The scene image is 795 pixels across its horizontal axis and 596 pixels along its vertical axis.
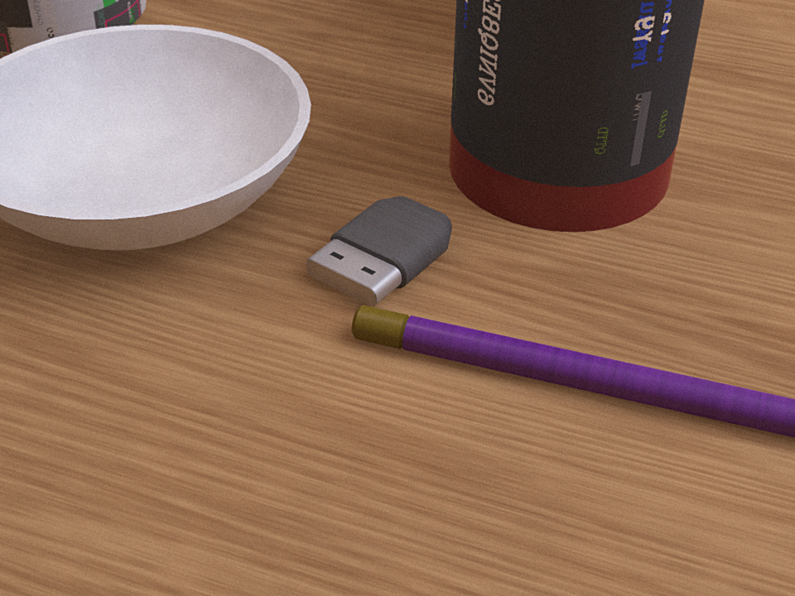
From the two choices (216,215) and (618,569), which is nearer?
(618,569)

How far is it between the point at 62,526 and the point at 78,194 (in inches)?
4.49

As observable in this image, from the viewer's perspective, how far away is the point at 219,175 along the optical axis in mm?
341

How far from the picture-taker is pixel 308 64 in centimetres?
39.8

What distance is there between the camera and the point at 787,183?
1.144ft

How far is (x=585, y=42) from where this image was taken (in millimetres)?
293

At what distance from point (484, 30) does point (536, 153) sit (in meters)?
0.035

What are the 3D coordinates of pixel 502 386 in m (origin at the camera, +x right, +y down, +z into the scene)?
(0.025, 0.021, 0.283)

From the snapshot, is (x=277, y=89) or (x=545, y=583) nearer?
(x=545, y=583)

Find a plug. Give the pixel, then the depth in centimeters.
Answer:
(382, 249), 30.7 centimeters

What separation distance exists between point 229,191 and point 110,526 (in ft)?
0.288

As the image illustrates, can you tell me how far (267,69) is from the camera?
0.346 m

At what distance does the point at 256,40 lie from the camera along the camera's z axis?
1.346 feet

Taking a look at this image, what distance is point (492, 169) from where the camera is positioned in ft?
1.071

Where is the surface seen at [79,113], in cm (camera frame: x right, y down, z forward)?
(-9.3, -5.4, 35.5)

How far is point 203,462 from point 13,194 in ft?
0.352

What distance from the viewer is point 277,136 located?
1.103 feet

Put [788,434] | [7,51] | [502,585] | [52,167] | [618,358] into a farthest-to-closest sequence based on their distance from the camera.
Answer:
[7,51]
[52,167]
[618,358]
[788,434]
[502,585]
